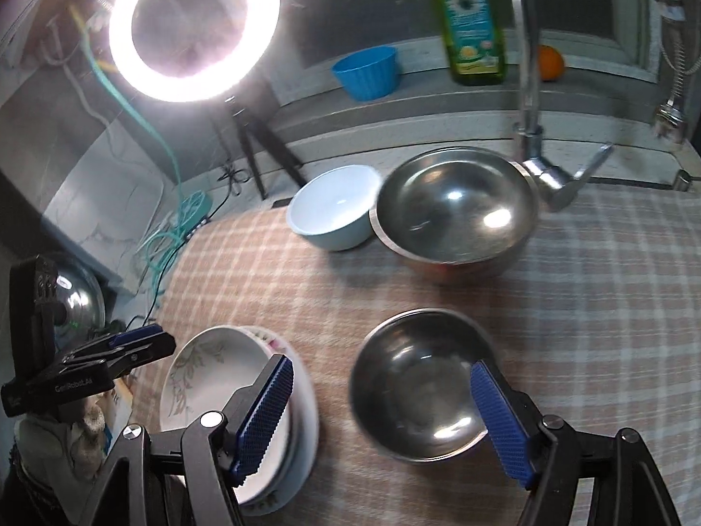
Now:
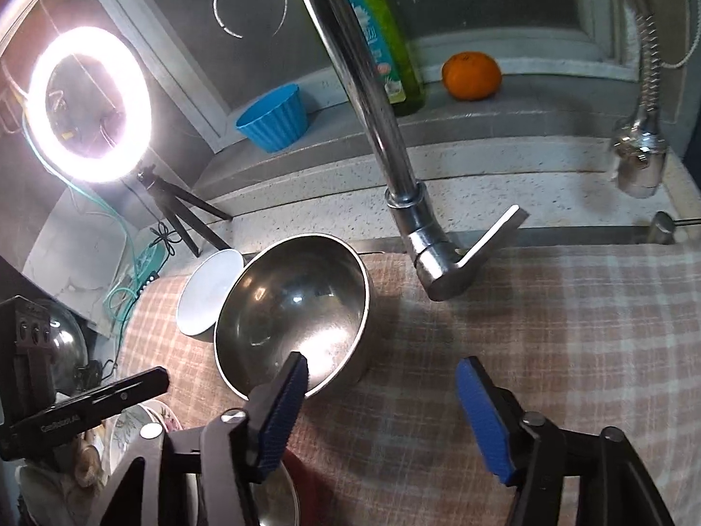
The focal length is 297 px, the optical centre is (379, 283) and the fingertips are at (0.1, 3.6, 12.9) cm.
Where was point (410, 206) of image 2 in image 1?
[533, 138]
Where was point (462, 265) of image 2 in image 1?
[575, 181]
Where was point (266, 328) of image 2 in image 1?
[421, 216]
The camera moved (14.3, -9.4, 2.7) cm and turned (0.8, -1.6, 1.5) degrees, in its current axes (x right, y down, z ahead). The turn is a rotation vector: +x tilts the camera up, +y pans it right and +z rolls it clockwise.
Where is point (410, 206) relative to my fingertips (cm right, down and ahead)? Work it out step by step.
Same point in image 1: (533, 138)
Lens distortion: too large to triangulate
Depth by eye ≈ 22.5 cm
Right of the camera = (x - centre x) * depth / focal length = (410 - 379) * 22.5 / 297 = 2.3 cm
Down from the camera = (y - centre y) * depth / focal length = (206 - 283) * 22.5 / 297 = -5.8 cm
From the fingertips = (right, down, depth) - fingertips = (2.3, -5.8, 22.5) - (0.1, 3.6, 12.9) = (2.2, -9.4, 9.6) cm
If I closed now, would that point be between the fingertips? no
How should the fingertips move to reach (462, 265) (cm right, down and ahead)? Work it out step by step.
Same point in image 1: (575, 181)
Lens distortion: too large to triangulate
Depth by eye ≈ 20.9 cm
Right of the camera ≈ 6.0 cm
Down from the camera ≈ -1.3 cm
From the fingertips = (right, down, depth) - fingertips = (6.0, -1.3, 20.9) - (0.1, 3.6, 12.9) = (5.9, -4.9, 8.0) cm
If I closed now, would that point be between the fingertips? no
